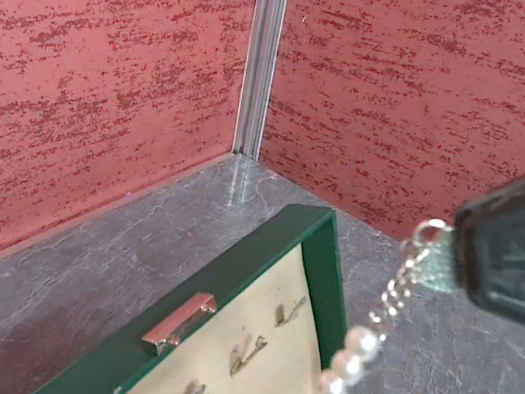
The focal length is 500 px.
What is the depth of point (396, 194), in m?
0.691
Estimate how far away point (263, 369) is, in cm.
25.2
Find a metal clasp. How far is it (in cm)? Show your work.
Position in the image: (179, 325)
Opposite edges: (146, 351), (213, 296)
Size in pixels = √((213 - 146)² + (351 - 296)²) = 87 px
Real size ≈ 3.2 cm
Distance = focal length · real size / size in pixels = 500 · 3.2 / 87 = 18.4 cm
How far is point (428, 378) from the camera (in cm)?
45.6
